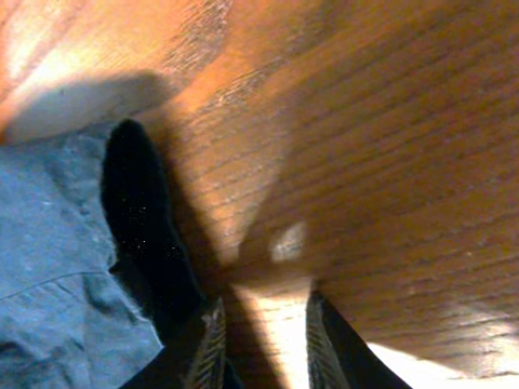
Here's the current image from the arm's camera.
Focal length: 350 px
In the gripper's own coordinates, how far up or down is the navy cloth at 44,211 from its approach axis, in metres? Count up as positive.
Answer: +0.017
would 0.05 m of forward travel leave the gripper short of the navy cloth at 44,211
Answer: No
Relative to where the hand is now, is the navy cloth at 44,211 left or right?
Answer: left
